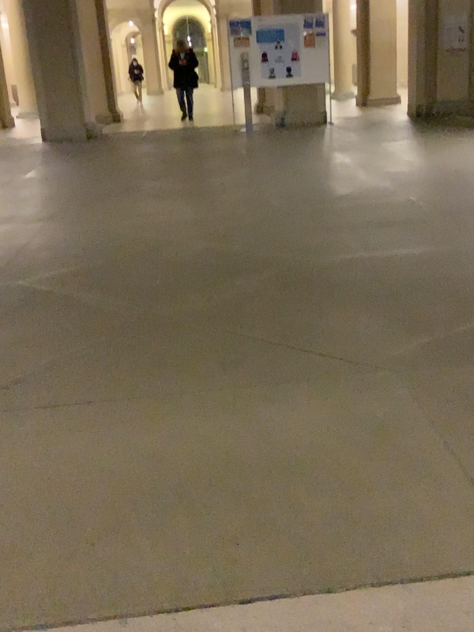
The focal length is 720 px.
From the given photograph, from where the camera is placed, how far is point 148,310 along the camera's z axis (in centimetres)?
326

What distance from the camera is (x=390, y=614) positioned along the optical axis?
1392mm

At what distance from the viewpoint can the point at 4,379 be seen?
104 inches

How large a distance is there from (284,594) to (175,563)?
26 cm

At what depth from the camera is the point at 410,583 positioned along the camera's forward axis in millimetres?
1469

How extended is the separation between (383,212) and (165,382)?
2871 mm

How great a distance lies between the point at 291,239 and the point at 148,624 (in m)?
3.15

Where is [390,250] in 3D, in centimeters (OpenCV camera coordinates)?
(86, -37, 401)

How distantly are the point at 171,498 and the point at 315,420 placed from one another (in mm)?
542

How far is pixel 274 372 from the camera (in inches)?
99.7

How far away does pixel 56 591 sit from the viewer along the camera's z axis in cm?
154

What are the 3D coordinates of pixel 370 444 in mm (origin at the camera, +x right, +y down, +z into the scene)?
(368, 355, 2009)

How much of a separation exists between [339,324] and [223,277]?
93 cm

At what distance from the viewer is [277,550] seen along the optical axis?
5.26 feet

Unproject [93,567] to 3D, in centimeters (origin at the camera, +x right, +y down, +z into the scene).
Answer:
(-31, 54, 160)

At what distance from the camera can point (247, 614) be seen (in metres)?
1.42

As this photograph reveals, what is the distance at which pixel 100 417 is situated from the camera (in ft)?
7.53

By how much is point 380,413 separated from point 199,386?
631mm
